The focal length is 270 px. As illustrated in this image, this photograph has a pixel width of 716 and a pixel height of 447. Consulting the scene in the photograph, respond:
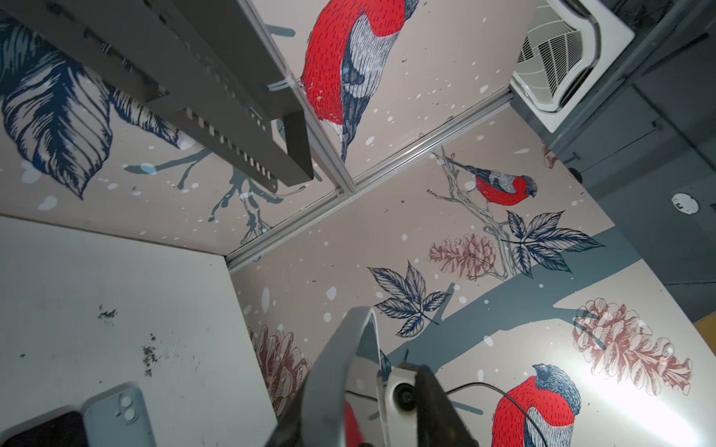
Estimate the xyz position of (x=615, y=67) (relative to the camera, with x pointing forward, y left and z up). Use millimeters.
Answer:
(1645, -1617, 916)

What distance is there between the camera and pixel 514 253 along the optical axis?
677mm

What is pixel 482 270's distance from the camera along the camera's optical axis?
687mm

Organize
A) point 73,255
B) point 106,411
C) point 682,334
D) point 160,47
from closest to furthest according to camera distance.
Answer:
point 160,47
point 106,411
point 73,255
point 682,334

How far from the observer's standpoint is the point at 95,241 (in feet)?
1.58

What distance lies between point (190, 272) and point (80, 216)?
22.8 centimetres

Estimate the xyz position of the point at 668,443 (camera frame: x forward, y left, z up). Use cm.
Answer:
(54.8, -64.8, -43.0)

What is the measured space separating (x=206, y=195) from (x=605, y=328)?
92.1cm

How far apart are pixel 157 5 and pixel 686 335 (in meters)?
1.02

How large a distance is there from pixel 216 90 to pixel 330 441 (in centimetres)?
22.4

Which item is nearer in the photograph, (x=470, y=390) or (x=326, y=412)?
(x=326, y=412)

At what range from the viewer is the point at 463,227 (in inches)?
28.49

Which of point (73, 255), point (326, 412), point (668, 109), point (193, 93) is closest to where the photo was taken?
point (326, 412)

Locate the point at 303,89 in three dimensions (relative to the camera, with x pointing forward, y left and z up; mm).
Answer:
(472, 93, 215)

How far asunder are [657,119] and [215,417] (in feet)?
11.25

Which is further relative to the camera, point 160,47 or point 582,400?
point 582,400

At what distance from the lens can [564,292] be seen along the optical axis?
2.072 ft

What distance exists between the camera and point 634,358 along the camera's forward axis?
579mm

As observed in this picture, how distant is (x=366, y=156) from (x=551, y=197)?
1.601 ft

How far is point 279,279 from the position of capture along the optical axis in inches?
32.42

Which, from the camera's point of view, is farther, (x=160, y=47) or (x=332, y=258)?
(x=332, y=258)

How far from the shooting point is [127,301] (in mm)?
484

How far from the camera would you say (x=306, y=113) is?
0.45 metres
